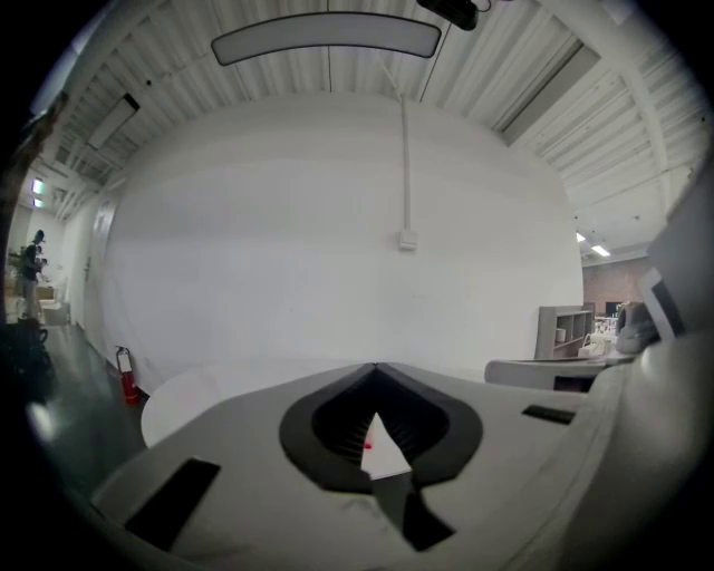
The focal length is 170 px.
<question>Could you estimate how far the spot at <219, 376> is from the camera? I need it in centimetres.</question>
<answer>~40.3 centimetres</answer>
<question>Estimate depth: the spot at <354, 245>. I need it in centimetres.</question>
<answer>~77.7 centimetres</answer>
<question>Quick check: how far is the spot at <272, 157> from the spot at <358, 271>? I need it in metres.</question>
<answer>~0.846 metres</answer>
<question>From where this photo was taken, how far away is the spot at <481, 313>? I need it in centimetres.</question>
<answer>~81.3 centimetres</answer>
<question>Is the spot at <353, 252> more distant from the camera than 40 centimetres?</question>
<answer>Yes</answer>
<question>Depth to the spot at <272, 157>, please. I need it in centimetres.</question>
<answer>~77.2 centimetres</answer>
